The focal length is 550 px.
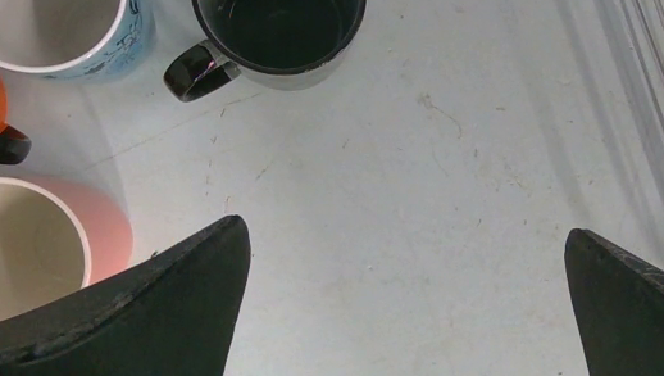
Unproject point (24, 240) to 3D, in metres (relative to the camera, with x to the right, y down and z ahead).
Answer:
(-0.183, 0.031, 0.361)

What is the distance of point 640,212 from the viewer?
394mm

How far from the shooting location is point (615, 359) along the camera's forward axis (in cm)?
10.6

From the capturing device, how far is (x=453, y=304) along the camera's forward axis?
38.9 centimetres

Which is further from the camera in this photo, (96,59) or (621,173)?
(621,173)

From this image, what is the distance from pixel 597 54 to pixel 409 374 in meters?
0.273

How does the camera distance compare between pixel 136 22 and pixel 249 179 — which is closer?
pixel 136 22

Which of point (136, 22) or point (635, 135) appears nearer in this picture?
point (136, 22)

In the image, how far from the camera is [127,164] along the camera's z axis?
0.376 metres

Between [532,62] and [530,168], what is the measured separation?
0.078m

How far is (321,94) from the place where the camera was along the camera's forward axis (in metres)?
0.380

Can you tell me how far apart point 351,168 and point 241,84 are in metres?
0.093

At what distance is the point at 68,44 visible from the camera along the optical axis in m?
0.367

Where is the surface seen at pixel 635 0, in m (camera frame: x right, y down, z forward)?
(0.229, -0.142, 0.385)

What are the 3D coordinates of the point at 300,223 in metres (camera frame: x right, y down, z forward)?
(-0.020, 0.024, 0.382)

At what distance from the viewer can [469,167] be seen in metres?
0.387

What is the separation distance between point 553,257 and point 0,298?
1.151 ft

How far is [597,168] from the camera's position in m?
0.391

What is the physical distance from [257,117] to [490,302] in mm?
210

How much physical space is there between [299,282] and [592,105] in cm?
25.0

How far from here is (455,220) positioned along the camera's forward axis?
387 millimetres
